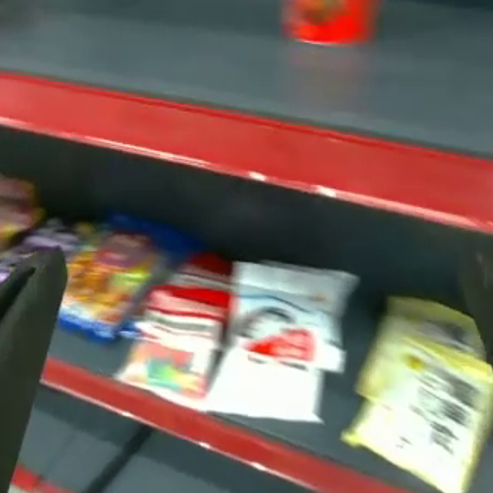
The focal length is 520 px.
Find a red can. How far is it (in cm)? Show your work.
Position in the image: (336, 29)
Edge pixels: (288, 21), (372, 21)
Span in the image = 372 − 288 = 84 px
True span ≈ 7.1 cm
Depth = focal length × true span ÷ span in the image = 520 × 7.1 ÷ 84 = 44.0 cm
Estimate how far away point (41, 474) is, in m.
1.04
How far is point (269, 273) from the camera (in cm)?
75.0
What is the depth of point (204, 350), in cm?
69.5
